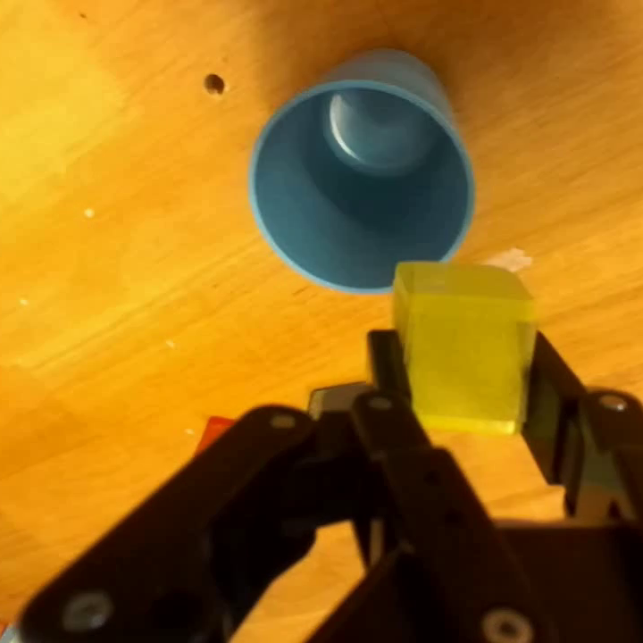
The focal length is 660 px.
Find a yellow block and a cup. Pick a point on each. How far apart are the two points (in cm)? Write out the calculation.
Yellow block: pixel (465, 357), depth ≈ 15.1 cm
Cup: pixel (354, 224), depth ≈ 27.3 cm
Offset across the image ≈ 5.5 cm
Depth offset = 27.3 − 15.1 = 12.2 cm
Distance = √(offset across the image² + depth offset²) = √(5.5² + 12.2²) = 13.4 cm
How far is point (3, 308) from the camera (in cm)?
39.0
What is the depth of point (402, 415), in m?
0.122
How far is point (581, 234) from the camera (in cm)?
30.8
